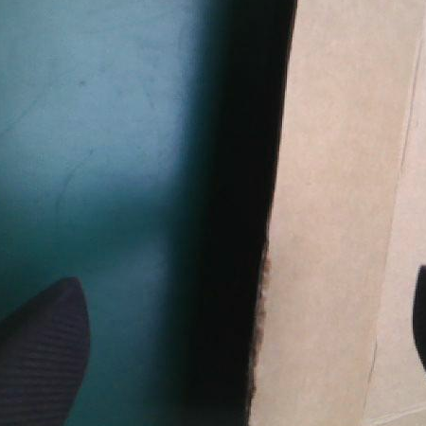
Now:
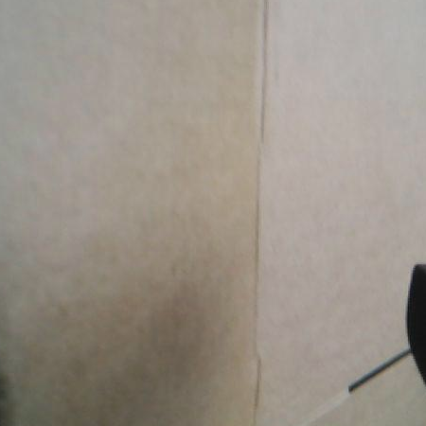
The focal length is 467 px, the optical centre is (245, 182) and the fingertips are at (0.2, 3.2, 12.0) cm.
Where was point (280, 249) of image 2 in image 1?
[402, 259]
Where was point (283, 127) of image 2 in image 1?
[414, 164]
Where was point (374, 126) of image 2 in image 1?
out of view
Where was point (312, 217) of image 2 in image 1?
out of view
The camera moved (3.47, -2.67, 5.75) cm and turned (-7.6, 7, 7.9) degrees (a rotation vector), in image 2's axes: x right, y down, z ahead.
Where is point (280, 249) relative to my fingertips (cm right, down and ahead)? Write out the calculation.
Same point in image 1: (402, 259)
Lens distortion: small
With the camera's turn undone = (402, 259) rotated by (7.6, -7, -7.9) degrees = (344, 178)
Disparity in y = 178 - 249 = -71 px
Pixels from centre = 178 - 182 = -4 px
Depth = (focal length × move down - pixels from centre × move ahead) / disparity = (467 × (-2.67) - (-4) × 5.75) / (-71) = (-1246.89 - (-23)) / (-71) = -1223.89 / (-71) = 17.2 cm
Right of the camera = (x - centre x) × depth / focal length = (280 - 245) × 17.2 / 467 = 1.3 cm
Down from the camera = (y - centre y) × depth / focal length = (249 - 182) × 17.2 / 467 = 2.5 cm
From the fingertips = (right, down, depth) - fingertips = (1.3, 2.5, 17.2) - (0.2, 3.2, 12.0) = (1.1, -0.7, 5.2) cm
Between the fingers? no
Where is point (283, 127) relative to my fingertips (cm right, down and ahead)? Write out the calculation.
Same point in image 1: (414, 164)
Lens distortion: small
With the camera's turn undone = (414, 164) rotated by (7.6, -7, -7.9) degrees = (346, 84)
Disparity in x = 346 - 283 = 63 px
Pixels from centre = 346 - 245 = 101 px
Depth = (focal length × move right - pixels from centre × move ahead) / disparity = (467 × 3.47 - 101 × 5.75) / 63 = (1620.49 - 580.75) / 63 = 1039.74 / 63 = 16.5 cm
Right of the camera = (x - centre x) × depth / focal length = (283 - 245) × 16.5 / 467 = 1.3 cm
Down from the camera = (y - centre y) × depth / focal length = (127 - 182) × 16.5 / 467 = -1.9 cm
From the fingertips = (right, down, depth) - fingertips = (1.3, -1.9, 16.5) - (0.2, 3.2, 12.0) = (1.1, -5.1, 4.5) cm
Between the fingers? no
